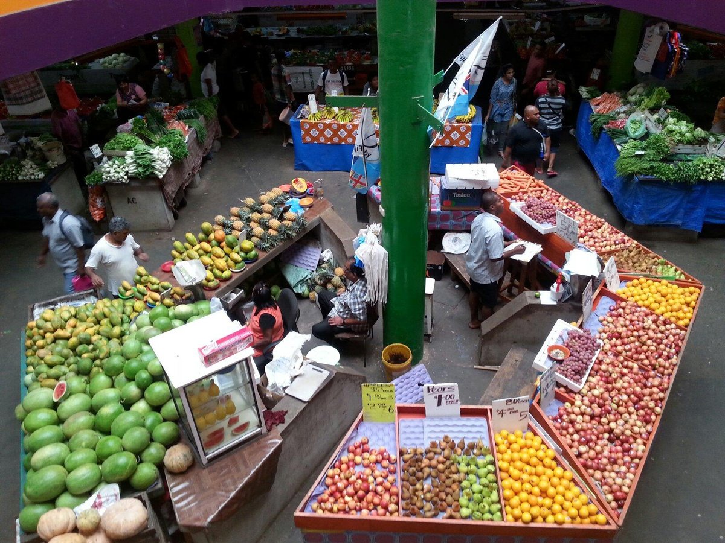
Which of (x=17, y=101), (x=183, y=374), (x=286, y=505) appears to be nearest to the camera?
(x=183, y=374)

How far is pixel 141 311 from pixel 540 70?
9322 millimetres

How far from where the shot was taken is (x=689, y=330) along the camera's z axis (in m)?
4.95

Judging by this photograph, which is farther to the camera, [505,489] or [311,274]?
[311,274]

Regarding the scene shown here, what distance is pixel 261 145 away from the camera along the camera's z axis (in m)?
11.5

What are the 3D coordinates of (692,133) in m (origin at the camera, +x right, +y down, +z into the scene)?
(4.93, -2.06, 7.74)

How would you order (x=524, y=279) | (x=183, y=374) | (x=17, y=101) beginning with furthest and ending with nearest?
1. (x=17, y=101)
2. (x=524, y=279)
3. (x=183, y=374)

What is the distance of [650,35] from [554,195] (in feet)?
15.6

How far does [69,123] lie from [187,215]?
261cm

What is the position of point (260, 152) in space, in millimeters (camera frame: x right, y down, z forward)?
(-2214, -2595, 11258)

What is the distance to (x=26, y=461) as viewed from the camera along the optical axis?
3766 mm

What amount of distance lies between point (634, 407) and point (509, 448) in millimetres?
1258

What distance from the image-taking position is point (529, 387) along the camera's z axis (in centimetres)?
453

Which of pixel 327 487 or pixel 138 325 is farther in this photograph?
pixel 138 325

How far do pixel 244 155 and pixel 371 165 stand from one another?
5976mm

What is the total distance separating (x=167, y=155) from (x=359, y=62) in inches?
240

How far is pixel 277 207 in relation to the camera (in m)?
6.96

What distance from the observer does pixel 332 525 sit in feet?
11.6

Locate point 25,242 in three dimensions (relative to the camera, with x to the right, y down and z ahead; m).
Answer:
(-5.67, -0.48, 8.72)

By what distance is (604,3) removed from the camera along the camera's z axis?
8.41m

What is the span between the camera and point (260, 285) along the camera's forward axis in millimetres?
5090

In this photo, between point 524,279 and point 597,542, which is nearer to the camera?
point 597,542

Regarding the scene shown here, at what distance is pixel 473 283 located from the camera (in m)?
6.19
